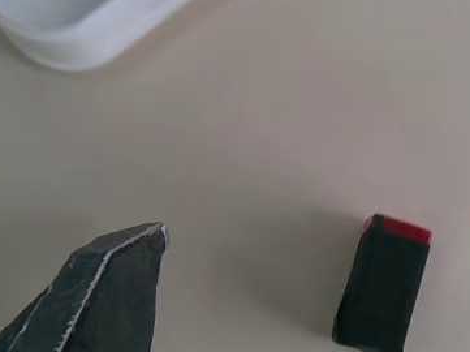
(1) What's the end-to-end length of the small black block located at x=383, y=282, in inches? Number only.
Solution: 1.2
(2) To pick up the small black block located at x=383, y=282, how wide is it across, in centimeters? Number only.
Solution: 1.6
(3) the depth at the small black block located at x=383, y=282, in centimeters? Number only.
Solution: 11.6
